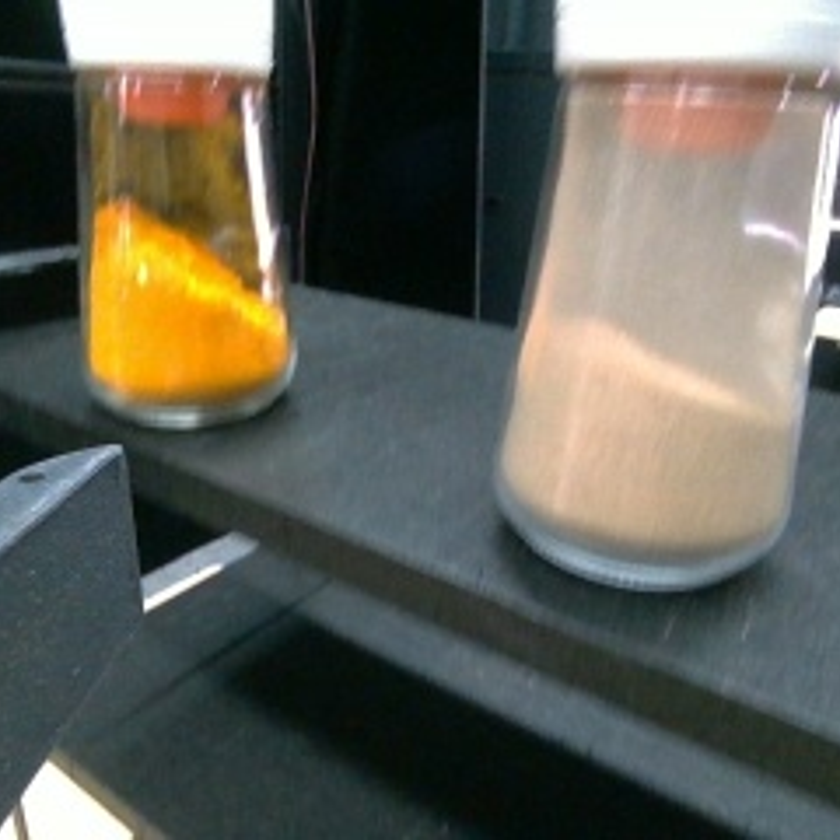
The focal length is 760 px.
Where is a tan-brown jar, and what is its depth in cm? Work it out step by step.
Position in the image: (663, 330)
Edges: (533, 266), (818, 304)
Span in the image = √((818 - 533)² + (304 - 266)²) = 288 px
Actual span ≈ 6.0 cm
Depth = focal length · actual span / span in the image = 760 · 6.0 / 288 = 15.8 cm
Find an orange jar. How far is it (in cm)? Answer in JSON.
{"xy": [183, 225], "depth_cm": 20.2}
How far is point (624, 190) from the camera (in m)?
0.146
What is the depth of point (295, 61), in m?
1.233
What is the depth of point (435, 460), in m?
0.218
